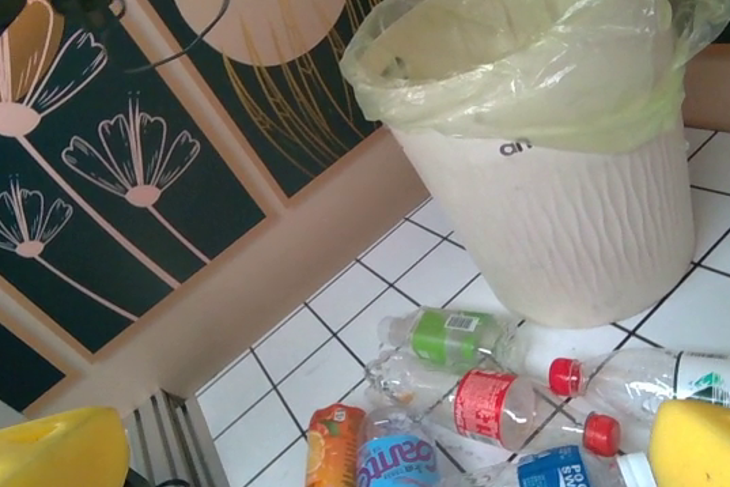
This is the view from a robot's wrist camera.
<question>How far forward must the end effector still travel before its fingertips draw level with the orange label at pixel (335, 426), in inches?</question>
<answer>Looks like 12.0 inches.</answer>
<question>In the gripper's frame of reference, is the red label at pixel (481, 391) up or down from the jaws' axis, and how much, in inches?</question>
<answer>The up/down move of the end effector in its own frame that lines it up with the red label at pixel (481, 391) is 9.8 inches down.</answer>
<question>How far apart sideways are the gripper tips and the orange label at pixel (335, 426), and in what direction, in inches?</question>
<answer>For the orange label at pixel (335, 426): 1.6 inches left.</answer>
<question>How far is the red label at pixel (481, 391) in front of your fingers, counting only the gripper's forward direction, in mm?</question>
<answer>279 millimeters along the approach axis.</answer>
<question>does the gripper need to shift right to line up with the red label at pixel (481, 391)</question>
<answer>yes</answer>
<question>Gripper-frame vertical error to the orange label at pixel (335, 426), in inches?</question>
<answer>In the gripper's frame, the vertical correction needed to align with the orange label at pixel (335, 426) is 12.5 inches down.</answer>
